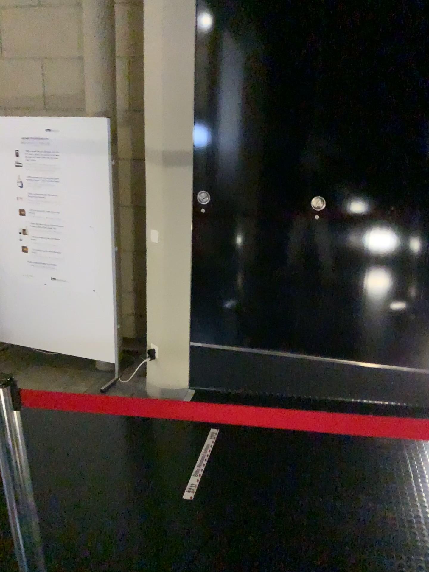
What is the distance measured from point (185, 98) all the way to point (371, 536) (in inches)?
96.1

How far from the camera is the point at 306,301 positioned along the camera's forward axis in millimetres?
2912

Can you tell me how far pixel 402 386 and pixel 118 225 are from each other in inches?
89.7

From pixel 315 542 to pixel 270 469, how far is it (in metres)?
0.49

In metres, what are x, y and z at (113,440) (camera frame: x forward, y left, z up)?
(2.65, 0.56, -0.90)

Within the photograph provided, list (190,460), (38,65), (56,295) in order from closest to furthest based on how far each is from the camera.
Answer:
(190,460)
(56,295)
(38,65)

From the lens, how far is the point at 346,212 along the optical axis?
274 centimetres

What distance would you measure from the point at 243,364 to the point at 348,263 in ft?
3.05

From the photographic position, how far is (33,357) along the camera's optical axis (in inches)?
159

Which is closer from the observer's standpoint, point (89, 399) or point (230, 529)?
point (89, 399)

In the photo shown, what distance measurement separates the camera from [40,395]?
1.19m

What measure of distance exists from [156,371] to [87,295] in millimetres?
803

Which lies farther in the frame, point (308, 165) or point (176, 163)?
point (176, 163)

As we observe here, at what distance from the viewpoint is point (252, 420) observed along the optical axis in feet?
3.67

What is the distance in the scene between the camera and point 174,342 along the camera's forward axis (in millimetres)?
3229

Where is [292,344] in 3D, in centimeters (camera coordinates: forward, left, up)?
(298, -50, -41)

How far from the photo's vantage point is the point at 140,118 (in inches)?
125

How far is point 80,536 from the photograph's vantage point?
201 cm

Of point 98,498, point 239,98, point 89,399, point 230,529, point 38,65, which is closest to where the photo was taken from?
point 89,399

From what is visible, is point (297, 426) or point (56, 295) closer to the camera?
point (297, 426)

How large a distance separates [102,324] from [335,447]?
1.95m

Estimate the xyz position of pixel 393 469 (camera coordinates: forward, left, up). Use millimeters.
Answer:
(2375, -902, -951)

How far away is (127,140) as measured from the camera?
3422mm
